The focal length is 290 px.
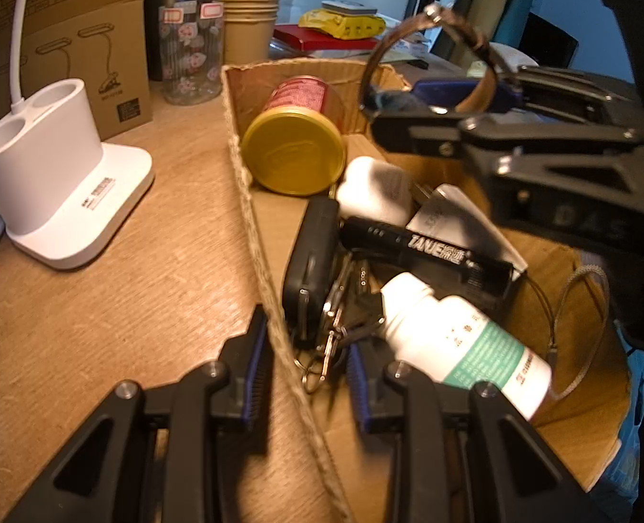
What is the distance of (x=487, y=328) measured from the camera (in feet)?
0.29

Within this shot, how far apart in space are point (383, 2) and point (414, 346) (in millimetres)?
2462

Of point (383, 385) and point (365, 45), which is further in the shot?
point (365, 45)

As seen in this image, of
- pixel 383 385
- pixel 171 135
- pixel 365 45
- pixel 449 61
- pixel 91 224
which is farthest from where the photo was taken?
pixel 449 61

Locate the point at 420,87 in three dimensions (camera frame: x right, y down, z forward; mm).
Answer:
(51, -86, 121)

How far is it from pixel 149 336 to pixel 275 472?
8.0 centimetres

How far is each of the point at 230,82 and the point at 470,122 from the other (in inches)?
5.91

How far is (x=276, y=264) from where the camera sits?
0.484 ft

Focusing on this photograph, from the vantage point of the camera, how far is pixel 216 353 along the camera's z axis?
117 mm

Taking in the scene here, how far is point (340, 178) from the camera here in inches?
6.64

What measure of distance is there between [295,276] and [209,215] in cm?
8.6

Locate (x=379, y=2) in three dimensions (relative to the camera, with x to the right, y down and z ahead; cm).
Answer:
(48.7, -194.7, 153.9)

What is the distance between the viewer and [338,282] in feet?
0.38

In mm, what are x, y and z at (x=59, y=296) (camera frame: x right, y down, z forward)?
(-138, 22, 108)

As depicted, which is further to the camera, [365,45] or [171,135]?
[365,45]

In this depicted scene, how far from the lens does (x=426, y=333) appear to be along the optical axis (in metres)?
0.09

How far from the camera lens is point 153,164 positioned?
0.18 m

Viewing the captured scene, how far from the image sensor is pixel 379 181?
0.16 metres

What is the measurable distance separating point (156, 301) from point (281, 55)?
400 millimetres

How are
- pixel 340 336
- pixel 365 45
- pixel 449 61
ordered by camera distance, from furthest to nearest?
pixel 449 61, pixel 365 45, pixel 340 336

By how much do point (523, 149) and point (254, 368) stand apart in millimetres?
102

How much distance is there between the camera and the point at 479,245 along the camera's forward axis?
11.7cm
